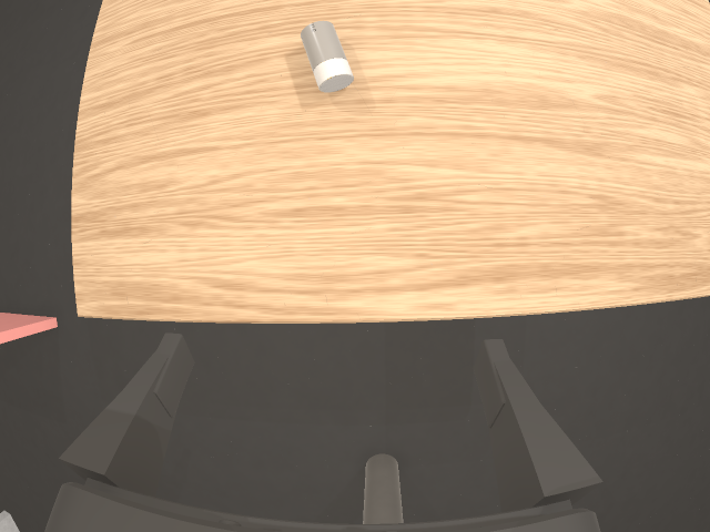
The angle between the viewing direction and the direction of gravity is 5°.
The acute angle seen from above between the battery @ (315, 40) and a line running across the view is 72°.
